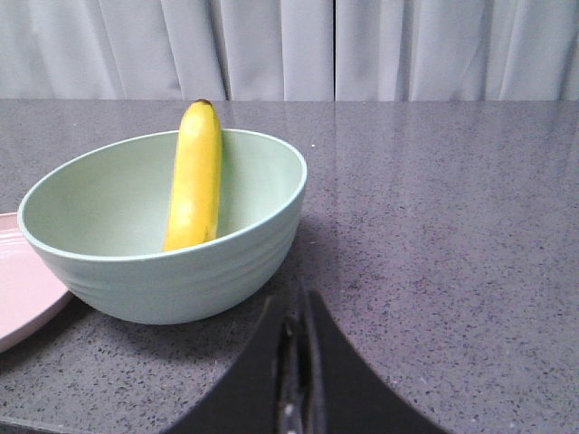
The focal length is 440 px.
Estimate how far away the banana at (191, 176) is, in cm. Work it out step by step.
Actual size ≈ 3.8 cm
Edges: (174, 174), (221, 180)
Size in pixels = √((221 - 174)² + (180 - 174)²) = 47 px
Distance = focal length × actual size / size in pixels = 440 × 3.8 / 47 = 35.6 cm
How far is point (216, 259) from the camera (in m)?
0.256
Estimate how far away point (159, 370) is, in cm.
29.7
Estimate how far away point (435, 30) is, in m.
0.684
